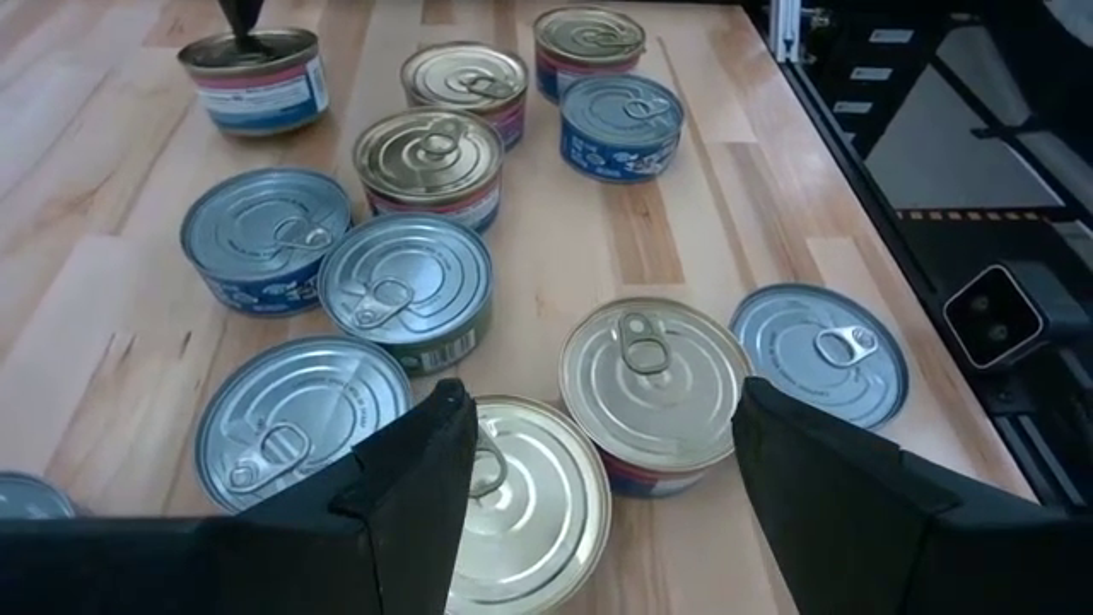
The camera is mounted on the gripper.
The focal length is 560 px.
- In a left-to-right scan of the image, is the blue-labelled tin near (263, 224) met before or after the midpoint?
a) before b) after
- a
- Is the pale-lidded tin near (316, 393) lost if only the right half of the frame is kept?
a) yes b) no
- a
